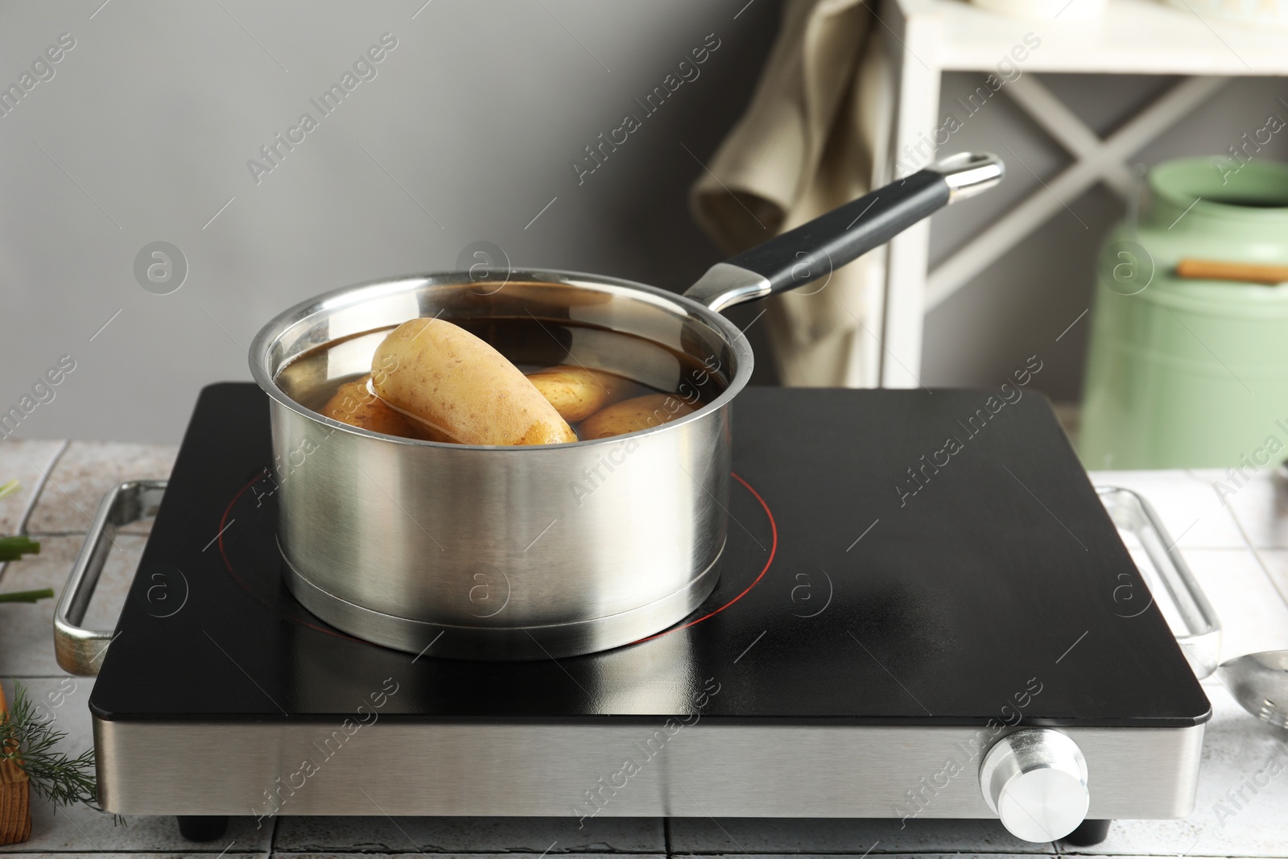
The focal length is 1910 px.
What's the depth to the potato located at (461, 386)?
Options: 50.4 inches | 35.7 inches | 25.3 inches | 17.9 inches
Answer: 25.3 inches
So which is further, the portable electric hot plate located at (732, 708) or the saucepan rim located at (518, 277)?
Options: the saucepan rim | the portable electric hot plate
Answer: the saucepan rim
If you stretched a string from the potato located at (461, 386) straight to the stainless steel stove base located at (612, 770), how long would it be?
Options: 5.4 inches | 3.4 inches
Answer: 5.4 inches
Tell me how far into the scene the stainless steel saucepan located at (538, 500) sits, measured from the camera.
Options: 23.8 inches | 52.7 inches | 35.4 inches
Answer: 23.8 inches
